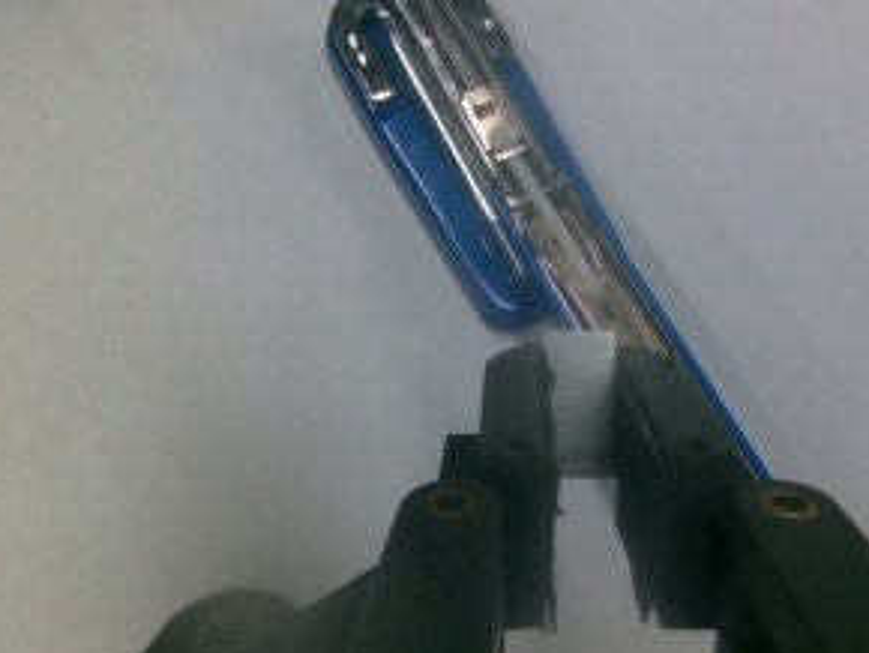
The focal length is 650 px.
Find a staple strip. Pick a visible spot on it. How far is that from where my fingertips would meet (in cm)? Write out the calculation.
Where the fingertips would meet: at (572, 396), depth ~ 11.2 cm
Staple strip: at (576, 405), depth ~ 9.6 cm
Ahead = object depth - fingertip depth = 9.6 - 11.2 = -1.6 cm
Right of the fingertips ~ -0.1 cm
Down from the fingertips ~ 0.0 cm
Total distance = sqrt(ahead**2 + right**2 + down**2) = sqrt((-1.6)**2 + (-0.1)**2 + 0.0**2) = 1.6 cm
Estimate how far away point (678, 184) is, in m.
0.222
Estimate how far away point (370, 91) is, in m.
0.211
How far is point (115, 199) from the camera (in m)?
0.211
